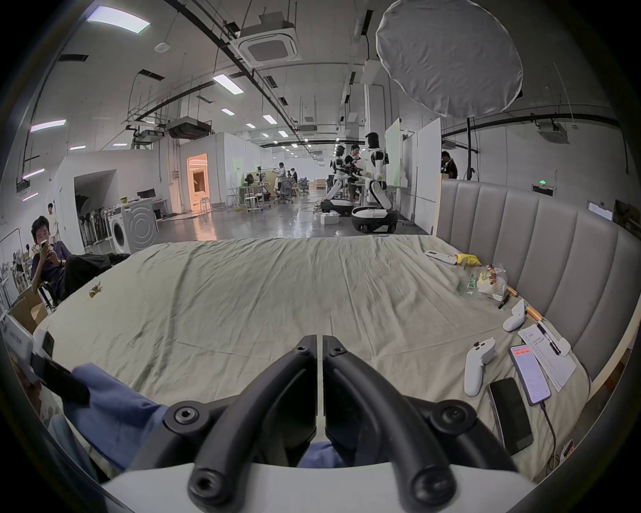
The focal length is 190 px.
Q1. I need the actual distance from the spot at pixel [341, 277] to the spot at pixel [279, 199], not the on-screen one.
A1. Best guess: 6.356 meters.

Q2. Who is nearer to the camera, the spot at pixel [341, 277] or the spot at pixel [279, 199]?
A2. Looks like the spot at pixel [341, 277].

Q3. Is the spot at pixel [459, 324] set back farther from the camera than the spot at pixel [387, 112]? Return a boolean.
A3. false

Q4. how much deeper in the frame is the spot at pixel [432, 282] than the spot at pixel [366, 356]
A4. Just about 0.225 meters.

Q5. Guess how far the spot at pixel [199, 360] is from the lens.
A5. It's roughly 0.293 meters from the lens.

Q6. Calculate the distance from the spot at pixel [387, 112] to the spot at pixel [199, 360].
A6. roughly 6.842 meters

